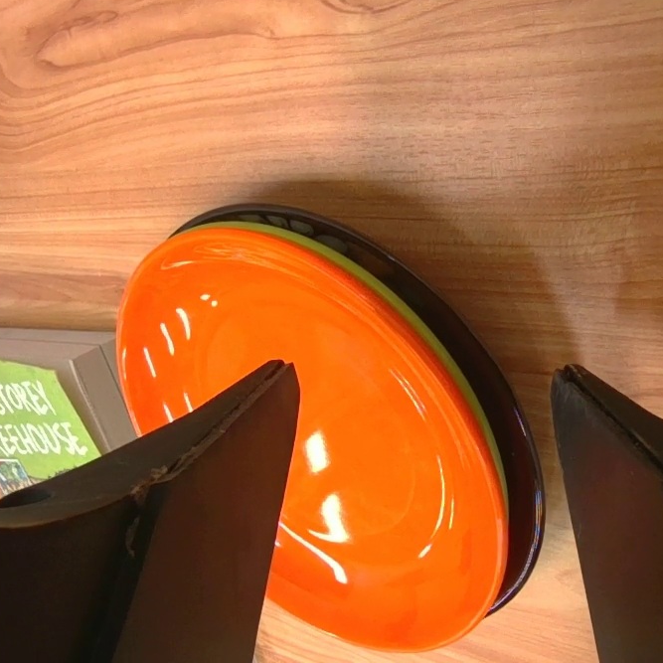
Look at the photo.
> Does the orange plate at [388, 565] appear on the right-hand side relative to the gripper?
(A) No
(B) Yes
(A)
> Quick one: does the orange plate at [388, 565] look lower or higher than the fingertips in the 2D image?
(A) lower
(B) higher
(A)
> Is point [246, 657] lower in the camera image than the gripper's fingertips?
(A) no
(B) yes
(B)
